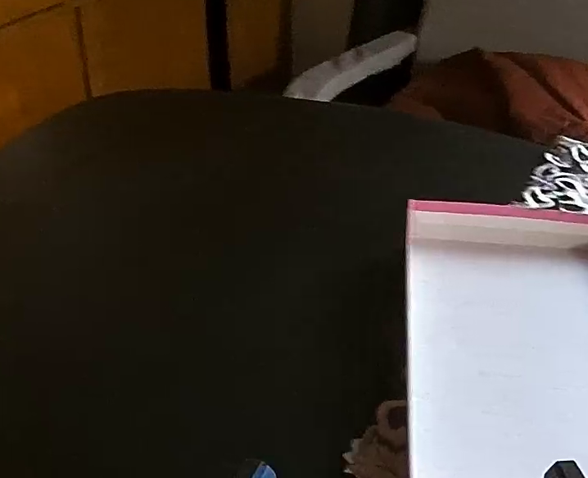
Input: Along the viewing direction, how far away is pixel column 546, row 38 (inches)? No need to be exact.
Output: 34 in from the camera.
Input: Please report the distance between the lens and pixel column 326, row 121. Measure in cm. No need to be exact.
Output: It's 55 cm away.
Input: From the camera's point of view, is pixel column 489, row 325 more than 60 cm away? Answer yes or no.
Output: No.
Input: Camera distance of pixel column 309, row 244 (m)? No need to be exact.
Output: Pixel column 309, row 244 sits about 0.36 m away.
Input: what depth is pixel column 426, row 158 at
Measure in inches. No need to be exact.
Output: 18 in, roughly.
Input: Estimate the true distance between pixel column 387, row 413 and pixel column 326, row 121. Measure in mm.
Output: 387 mm or so.
